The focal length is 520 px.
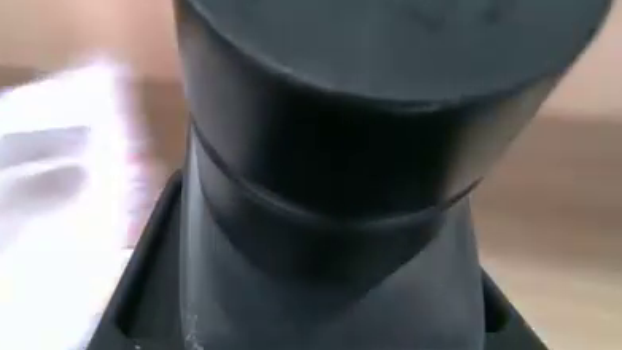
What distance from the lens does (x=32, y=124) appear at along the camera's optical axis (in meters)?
0.458

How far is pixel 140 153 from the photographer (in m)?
0.558

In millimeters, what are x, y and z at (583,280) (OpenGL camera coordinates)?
(231, -92, -474)

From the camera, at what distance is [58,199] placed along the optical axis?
0.494 metres

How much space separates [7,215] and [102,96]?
0.524 ft

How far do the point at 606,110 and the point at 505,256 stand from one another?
0.710ft

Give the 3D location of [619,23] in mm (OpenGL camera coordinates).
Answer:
(275, 136, -518)

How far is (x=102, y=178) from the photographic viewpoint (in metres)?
0.408

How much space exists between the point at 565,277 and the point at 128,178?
1.275 feet

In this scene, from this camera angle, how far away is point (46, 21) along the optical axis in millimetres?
594

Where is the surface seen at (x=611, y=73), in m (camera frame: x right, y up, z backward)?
(0.291, 0.098, -0.557)

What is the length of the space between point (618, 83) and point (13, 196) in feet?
2.024

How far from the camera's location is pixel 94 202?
394 millimetres

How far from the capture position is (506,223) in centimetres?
51.6

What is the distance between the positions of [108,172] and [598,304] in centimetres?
42.1

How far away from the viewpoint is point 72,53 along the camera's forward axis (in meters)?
0.623

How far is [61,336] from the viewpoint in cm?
33.3

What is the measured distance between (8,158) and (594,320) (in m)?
0.540
